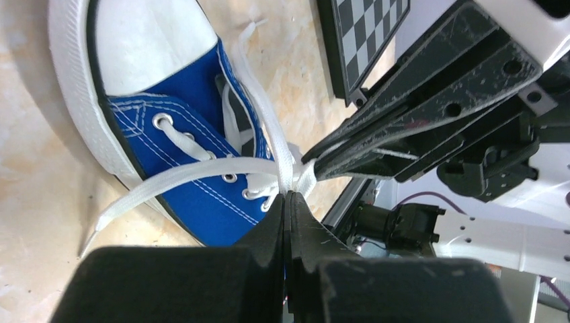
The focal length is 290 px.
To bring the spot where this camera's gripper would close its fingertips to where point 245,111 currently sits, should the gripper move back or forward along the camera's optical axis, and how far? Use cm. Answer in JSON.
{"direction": "forward", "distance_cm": 2.3}

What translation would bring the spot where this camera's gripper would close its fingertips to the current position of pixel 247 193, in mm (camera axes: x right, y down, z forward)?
(-27, 1, 37)

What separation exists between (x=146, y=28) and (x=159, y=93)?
0.096 feet

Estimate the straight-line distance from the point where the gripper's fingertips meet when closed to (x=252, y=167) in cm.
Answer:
2.5

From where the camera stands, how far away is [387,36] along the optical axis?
0.47 m

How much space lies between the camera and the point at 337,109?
41.0 centimetres

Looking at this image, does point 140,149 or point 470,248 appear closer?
point 140,149

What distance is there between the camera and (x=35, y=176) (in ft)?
0.45

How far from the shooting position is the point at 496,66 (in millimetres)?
135

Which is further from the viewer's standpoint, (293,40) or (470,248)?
(470,248)

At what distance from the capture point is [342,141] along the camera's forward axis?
0.15m

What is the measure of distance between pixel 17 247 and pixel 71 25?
4.19 inches

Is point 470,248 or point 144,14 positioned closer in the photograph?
point 144,14

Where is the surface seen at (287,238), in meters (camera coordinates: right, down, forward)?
(-0.001, 0.024, 0.089)

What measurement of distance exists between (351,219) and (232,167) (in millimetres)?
408

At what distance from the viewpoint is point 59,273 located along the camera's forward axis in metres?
0.15

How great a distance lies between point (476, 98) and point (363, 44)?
280 mm

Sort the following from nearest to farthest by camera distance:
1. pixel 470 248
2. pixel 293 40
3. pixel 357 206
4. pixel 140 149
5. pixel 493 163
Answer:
pixel 140 149 < pixel 493 163 < pixel 293 40 < pixel 470 248 < pixel 357 206

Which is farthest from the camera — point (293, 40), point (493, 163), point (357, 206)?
point (357, 206)

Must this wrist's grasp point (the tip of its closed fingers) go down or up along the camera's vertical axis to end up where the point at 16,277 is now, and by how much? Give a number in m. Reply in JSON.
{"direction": "down", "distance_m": 0.037}

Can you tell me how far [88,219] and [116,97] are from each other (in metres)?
0.08

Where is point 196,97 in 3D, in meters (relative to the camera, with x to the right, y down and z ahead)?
(-0.051, -0.035, 0.159)

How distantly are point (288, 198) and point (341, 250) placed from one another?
6.0 cm

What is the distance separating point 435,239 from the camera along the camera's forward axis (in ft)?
1.42

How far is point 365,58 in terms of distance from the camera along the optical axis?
41.0 cm

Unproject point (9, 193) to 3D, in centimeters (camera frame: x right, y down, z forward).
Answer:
(-12.7, 1.4, 13.1)

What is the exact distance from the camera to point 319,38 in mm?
332
